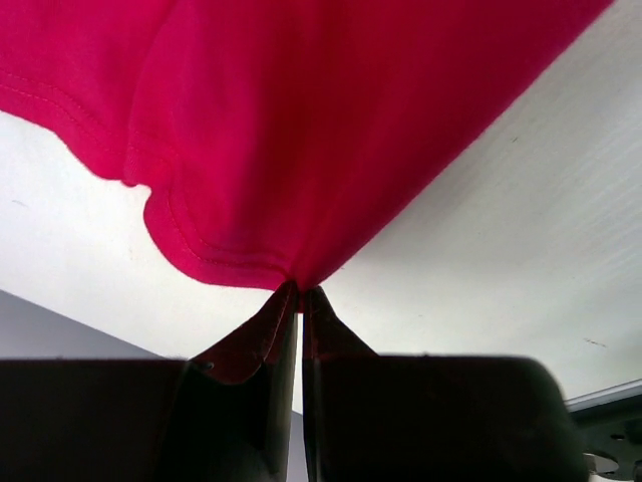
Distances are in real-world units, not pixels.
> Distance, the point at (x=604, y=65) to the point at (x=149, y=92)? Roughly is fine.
0.12 m
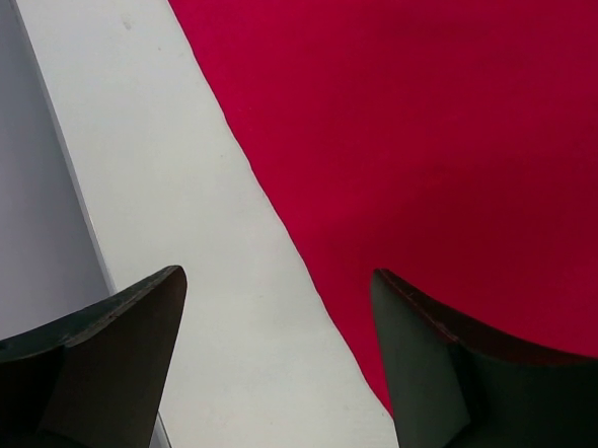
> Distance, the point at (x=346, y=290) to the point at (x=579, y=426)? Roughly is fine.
0.21 m
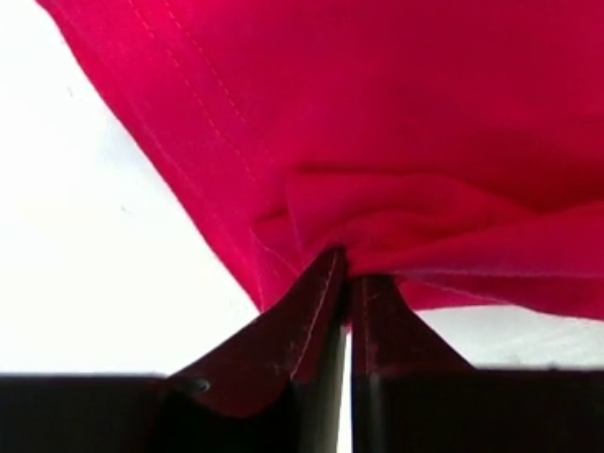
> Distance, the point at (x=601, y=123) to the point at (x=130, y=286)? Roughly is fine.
0.13 m
